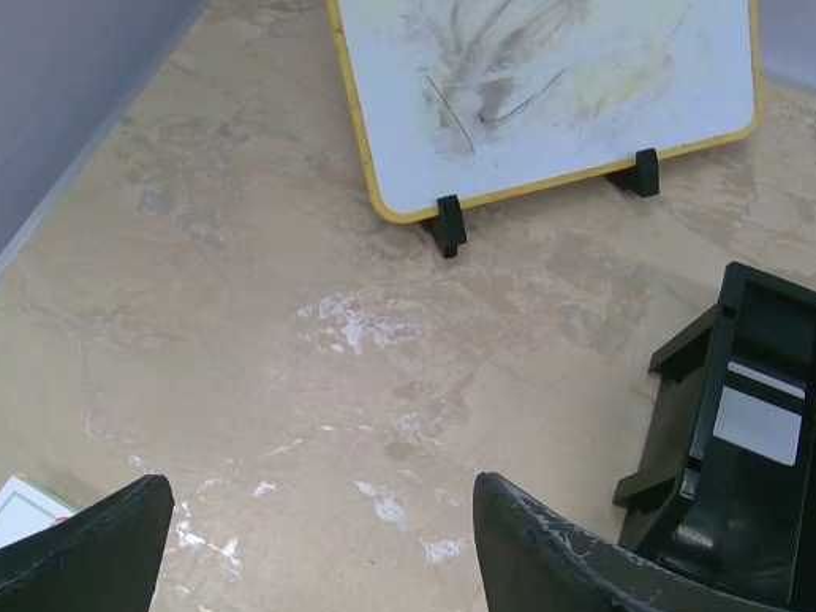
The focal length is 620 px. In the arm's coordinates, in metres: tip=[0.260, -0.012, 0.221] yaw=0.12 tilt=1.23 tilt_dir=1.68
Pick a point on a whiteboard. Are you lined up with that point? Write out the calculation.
Whiteboard: at (484, 102)
Where the gripper would land, going straight down: (321, 577)
Error right in the picture ≈ 0.097 m
Error up in the picture ≈ 0.281 m
Picture right, in the arm's axes = (cos(yaw), sin(yaw)) = (cos(0.12), sin(0.12)) = (0.993, 0.120)
Picture up, in the arm's axes = (-sin(yaw), cos(yaw)) = (-0.120, 0.993)
Move = error right × picture right + error up × picture up = 0.097 × (0.993, 0.120) + 0.281 × (-0.120, 0.993) = (0.063, 0.291) m
Target = tip + move = (0.260, -0.012) + (0.063, 0.291) = (0.323, 0.279) m
Length of the move = √(0.063² + 0.291²) = 0.298 m
Lined up (within 0.02 m)? 0.298 ≥ 0.02, so no
